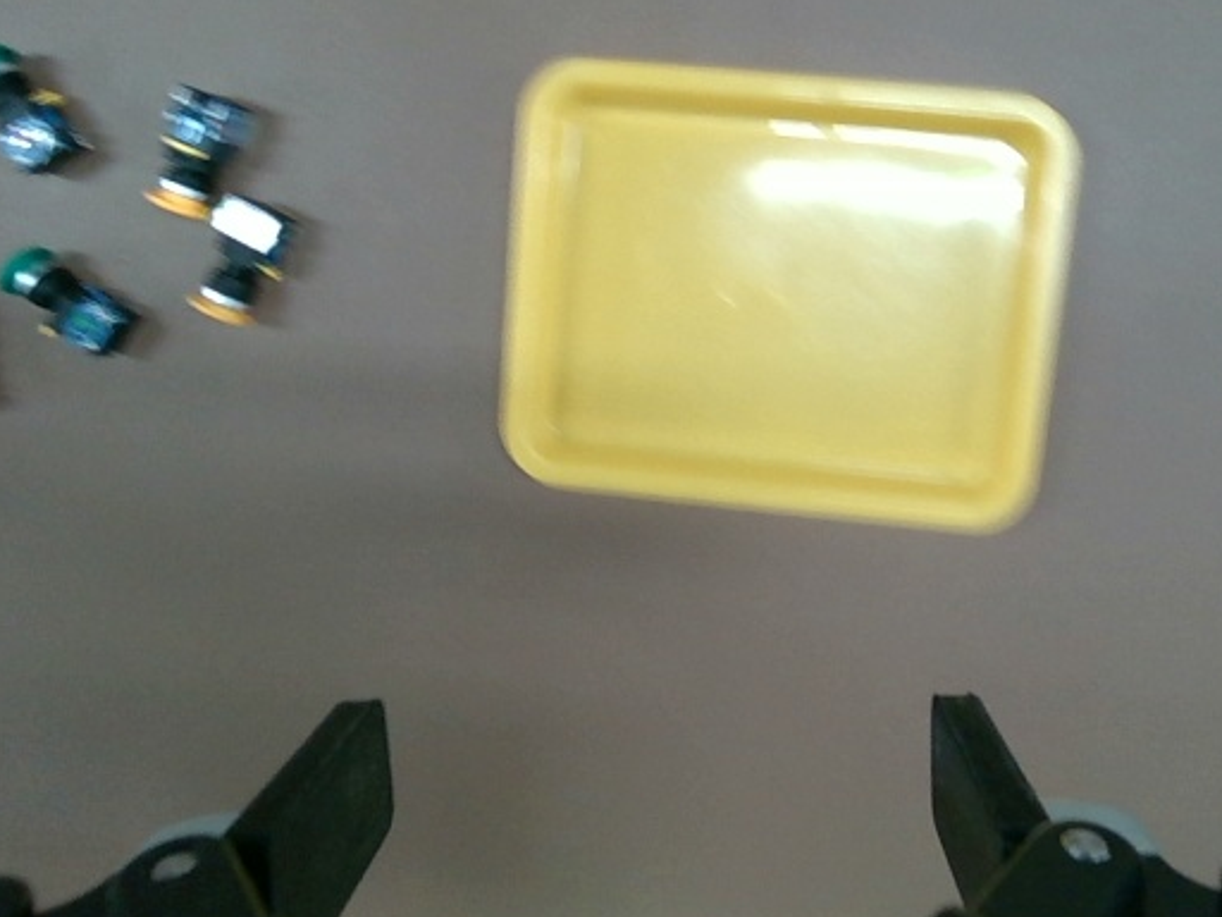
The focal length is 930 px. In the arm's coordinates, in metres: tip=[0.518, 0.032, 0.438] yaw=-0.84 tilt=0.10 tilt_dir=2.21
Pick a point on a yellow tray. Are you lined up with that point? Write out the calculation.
Yellow tray: at (788, 282)
Where the gripper would land: (763, 395)
Offset right in the picture ≈ 0.017 m
Offset up in the picture ≈ 0.071 m
Picture right, in the arm's axes = (cos(yaw), sin(yaw)) = (cos(-0.84), sin(-0.84)) = (0.667, -0.745)
Picture up, in the arm's axes = (-sin(yaw), cos(yaw)) = (0.745, 0.667)
Move = offset right * picture right + offset up * picture up = 0.017 * (0.667, -0.745) + 0.071 * (0.745, 0.667) = (0.064, 0.035) m
Target = tip + move = (0.518, 0.032) + (0.064, 0.035) = (0.582, 0.067) m
Length of the move = sqrt(0.064^2 + 0.035^2) = 0.073 m
Lined up (within 0.02 m)? 0.073 >= 0.02, so no
